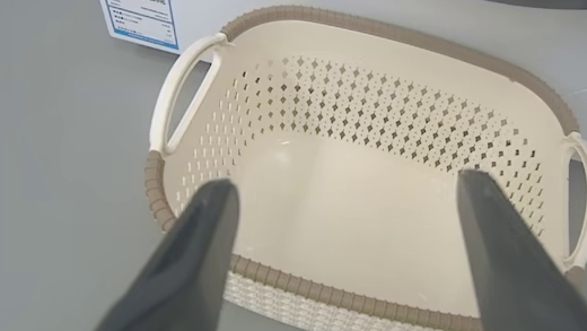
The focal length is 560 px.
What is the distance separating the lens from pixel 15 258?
0.447 meters

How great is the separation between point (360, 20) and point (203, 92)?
13.0cm

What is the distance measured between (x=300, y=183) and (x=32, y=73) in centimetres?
27.4

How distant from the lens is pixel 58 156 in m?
0.495

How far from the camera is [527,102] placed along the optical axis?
0.402m

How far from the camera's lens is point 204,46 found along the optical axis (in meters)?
0.385

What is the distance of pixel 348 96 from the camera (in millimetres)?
472

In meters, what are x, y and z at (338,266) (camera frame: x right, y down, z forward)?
(0.037, 0.079, 0.455)

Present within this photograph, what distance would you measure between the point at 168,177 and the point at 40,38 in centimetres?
29.1

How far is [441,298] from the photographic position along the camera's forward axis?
1.438ft

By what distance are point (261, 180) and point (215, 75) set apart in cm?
12.1

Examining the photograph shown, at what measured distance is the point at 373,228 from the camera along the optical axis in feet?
1.557

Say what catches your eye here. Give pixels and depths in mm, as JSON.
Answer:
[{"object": "basket", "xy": [365, 216], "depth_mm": 481}]

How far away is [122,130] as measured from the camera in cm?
51.2

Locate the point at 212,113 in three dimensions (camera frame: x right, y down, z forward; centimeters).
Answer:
(-5.8, -3.9, 41.8)
